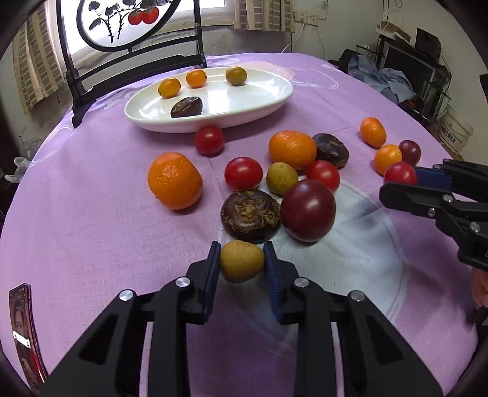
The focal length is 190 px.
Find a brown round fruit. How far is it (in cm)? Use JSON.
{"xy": [236, 75], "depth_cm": 28.6}
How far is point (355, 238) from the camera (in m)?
0.13
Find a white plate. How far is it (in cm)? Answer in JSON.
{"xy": [227, 105], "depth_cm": 24.9}
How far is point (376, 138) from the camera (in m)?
0.19
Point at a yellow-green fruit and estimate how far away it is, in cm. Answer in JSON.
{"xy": [241, 259], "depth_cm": 10.5}
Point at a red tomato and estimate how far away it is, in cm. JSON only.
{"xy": [243, 174], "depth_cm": 14.3}
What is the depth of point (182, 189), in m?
0.13
